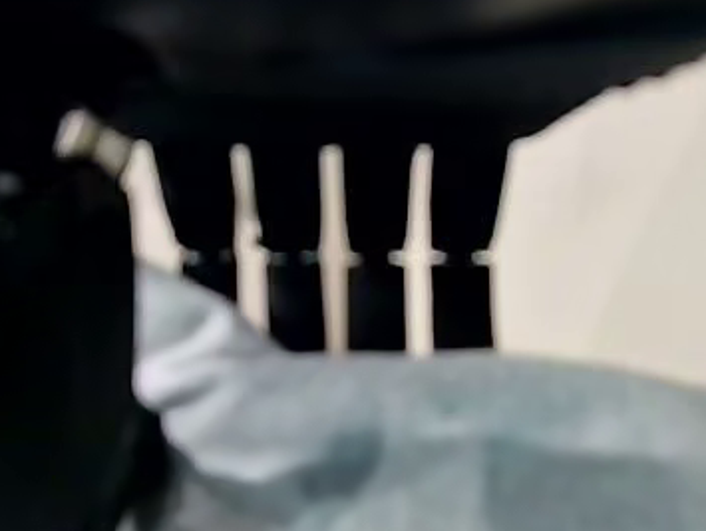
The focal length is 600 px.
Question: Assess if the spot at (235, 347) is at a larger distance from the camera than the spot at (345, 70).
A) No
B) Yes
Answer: B)

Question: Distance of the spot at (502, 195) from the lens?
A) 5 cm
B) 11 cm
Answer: B)

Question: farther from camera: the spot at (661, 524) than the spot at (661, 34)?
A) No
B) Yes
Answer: B)

